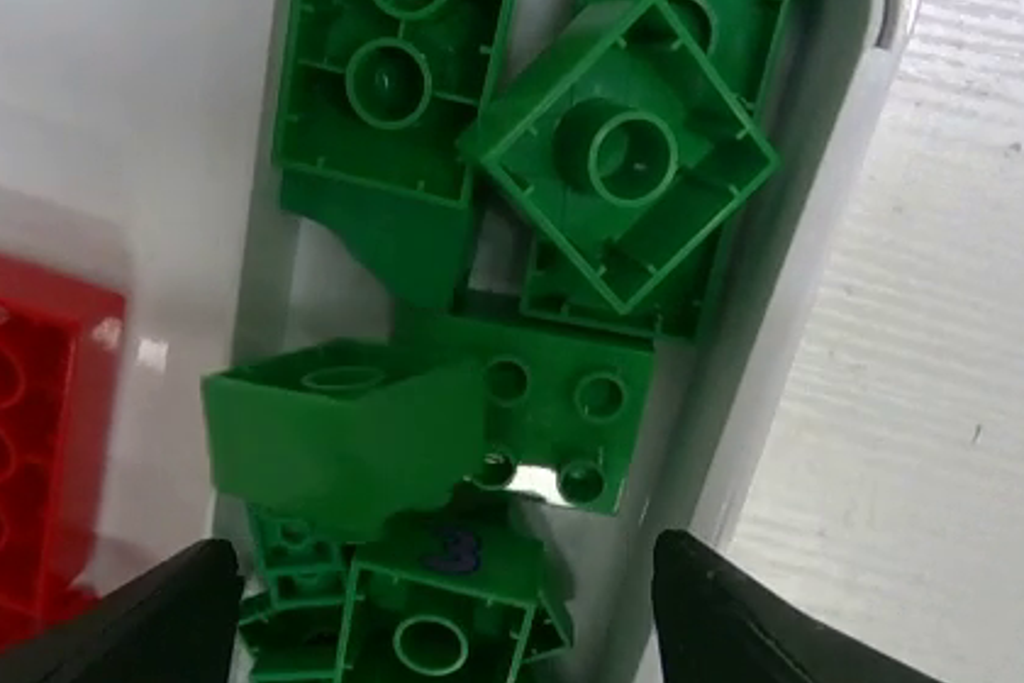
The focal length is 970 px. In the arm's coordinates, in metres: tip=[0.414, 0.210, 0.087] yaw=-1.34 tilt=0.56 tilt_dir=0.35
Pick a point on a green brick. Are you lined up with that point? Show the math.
Green brick: pixel (344, 435)
Where the gripper would land: (463, 481)
Error right in the image ≈ -0.013 m
Error up in the image ≈ 0.022 m
Image right, in the arm's axes = (cos(yaw), sin(yaw)) = (cos(-1.34), sin(-1.34)) = (0.229, -0.973)
Image up, in the arm's axes = (-sin(yaw), cos(yaw)) = (0.973, 0.229)
Move = error right × image right + error up × image up = -0.013 × (0.229, -0.973) + 0.022 × (0.973, 0.229) = (0.018, 0.018) m
New position = tip + move = (0.414, 0.210) + (0.018, 0.018) = (0.432, 0.228) m
Distance to move = √(0.018² + 0.018²) = 0.025 m
Lined up (within 0.02 m)? 0.025 ≥ 0.02, so no
